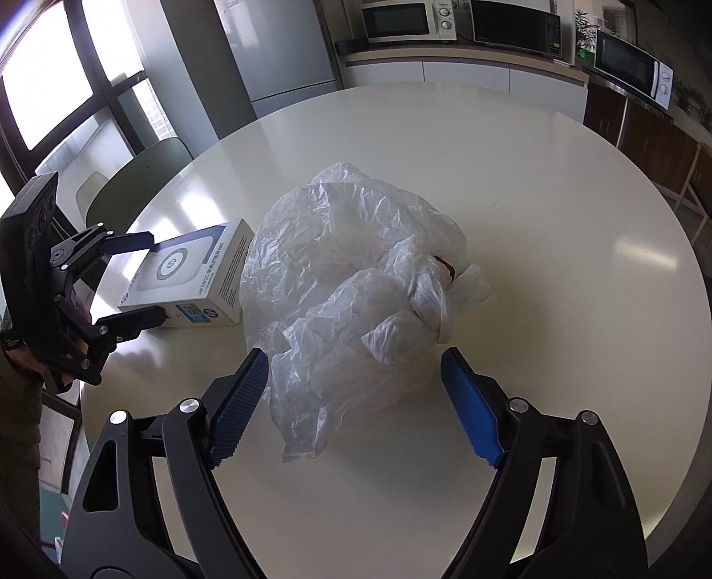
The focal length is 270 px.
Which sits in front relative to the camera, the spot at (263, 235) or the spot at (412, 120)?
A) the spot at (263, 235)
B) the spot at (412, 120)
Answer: A)
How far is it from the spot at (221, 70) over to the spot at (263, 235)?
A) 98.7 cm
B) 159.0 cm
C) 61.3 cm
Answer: B)
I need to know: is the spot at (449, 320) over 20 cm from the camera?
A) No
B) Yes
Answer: A)
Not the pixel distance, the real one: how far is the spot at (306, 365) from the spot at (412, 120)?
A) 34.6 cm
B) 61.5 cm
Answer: A)
